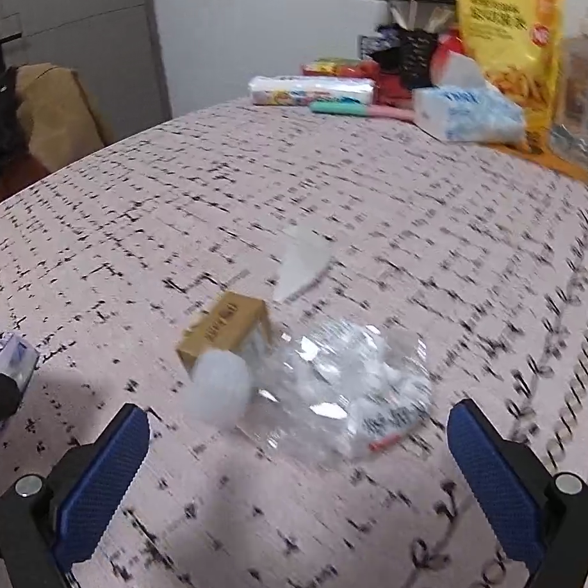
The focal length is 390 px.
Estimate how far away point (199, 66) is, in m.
1.443
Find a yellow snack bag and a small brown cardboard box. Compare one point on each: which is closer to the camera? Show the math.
Yellow snack bag: pixel (508, 5), depth ≈ 43.0 cm
Small brown cardboard box: pixel (237, 326), depth ≈ 18.3 cm
Compare the depths: 18.3 < 43.0
Answer: small brown cardboard box
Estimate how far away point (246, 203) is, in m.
0.338
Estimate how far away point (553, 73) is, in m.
0.455
